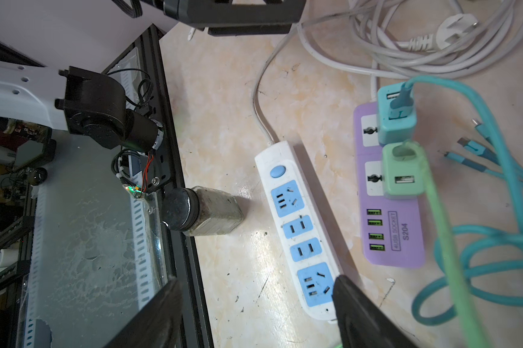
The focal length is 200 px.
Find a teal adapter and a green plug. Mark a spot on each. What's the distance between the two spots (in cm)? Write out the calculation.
Teal adapter: at (397, 111), depth: about 16.7 cm
Green plug: at (401, 171), depth: about 16.0 cm
Offset in the image plane: about 4.7 cm
Depth offset = 16.7 - 16.0 = 0.7 cm
Total distance = sqrt(offset in the image plane^2 + depth offset^2) = sqrt(4.7^2 + 0.7^2) = 4.8 cm
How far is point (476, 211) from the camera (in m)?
0.19
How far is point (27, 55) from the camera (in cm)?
50.1
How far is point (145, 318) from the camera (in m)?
0.07
